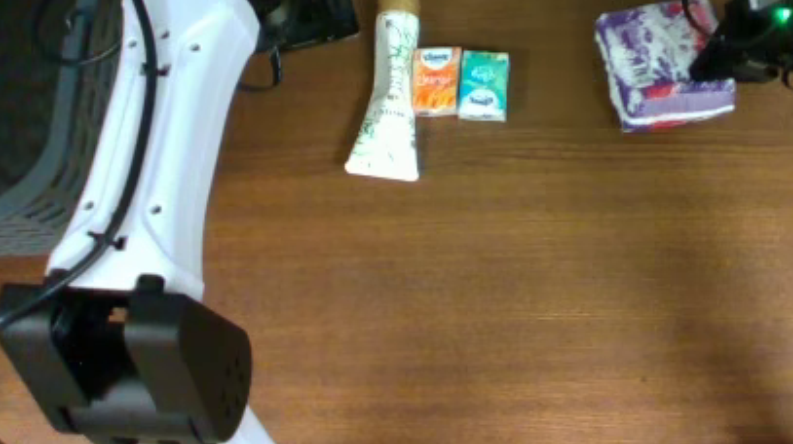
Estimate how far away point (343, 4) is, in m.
0.73
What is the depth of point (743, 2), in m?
0.86
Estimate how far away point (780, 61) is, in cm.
85.9
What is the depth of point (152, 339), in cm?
41.9
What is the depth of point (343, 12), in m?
0.72
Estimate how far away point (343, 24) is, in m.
0.72
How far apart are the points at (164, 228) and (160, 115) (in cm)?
6.2
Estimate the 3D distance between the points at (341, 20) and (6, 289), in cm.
35.3
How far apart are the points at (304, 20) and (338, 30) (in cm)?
3.3
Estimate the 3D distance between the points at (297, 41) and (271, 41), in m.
0.02
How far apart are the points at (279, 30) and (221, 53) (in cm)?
16.2
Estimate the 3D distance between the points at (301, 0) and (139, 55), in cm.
22.7
